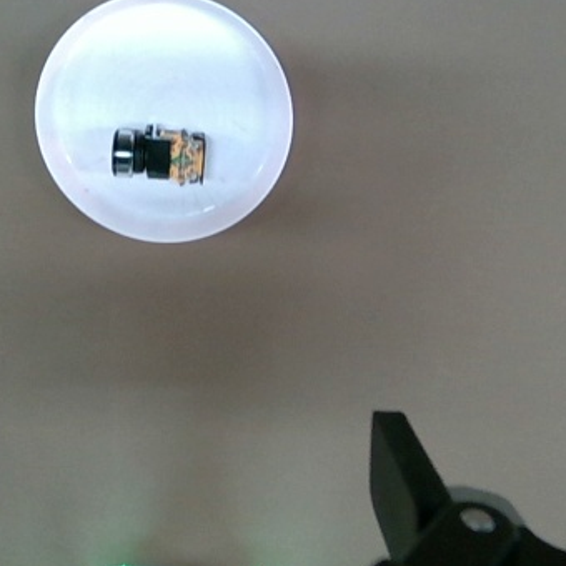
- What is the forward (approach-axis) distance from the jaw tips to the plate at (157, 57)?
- roughly 317 millimetres
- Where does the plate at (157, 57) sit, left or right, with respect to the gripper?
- left
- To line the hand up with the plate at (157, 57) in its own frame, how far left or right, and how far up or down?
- 39 millimetres to the left, 121 millimetres up
